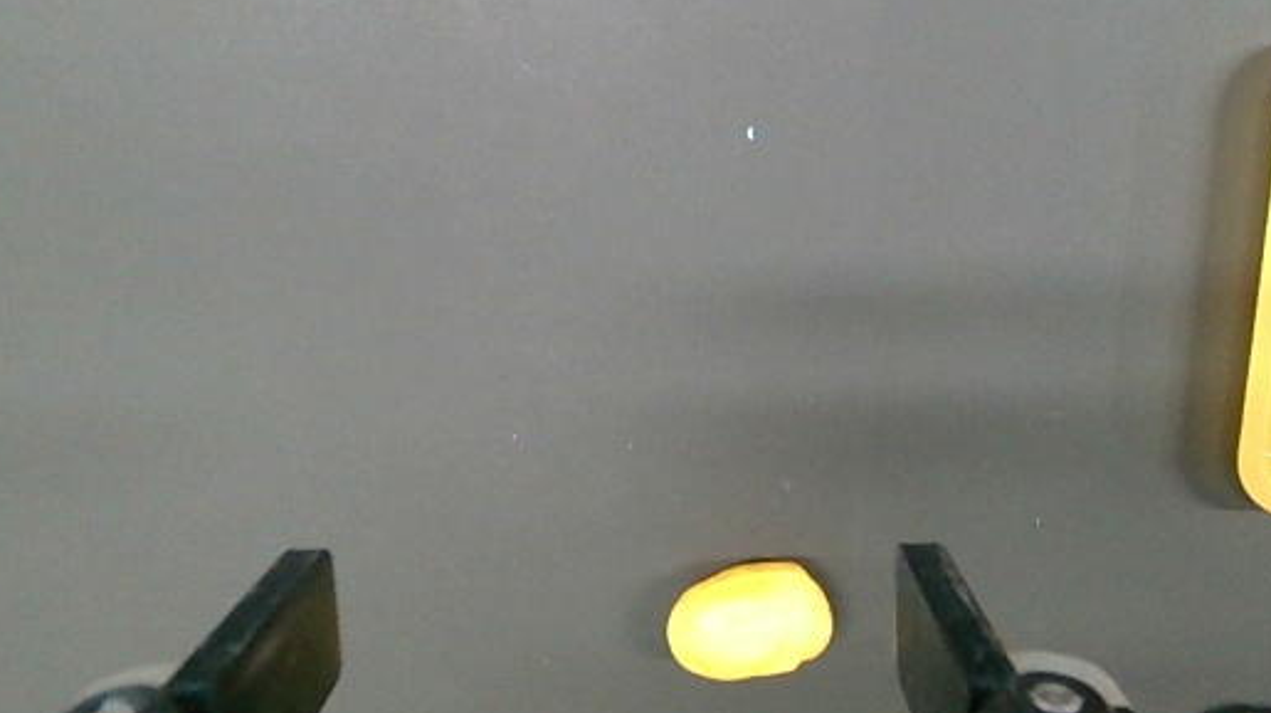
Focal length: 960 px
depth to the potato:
0.517 m
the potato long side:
0.093 m
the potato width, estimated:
0.061 m
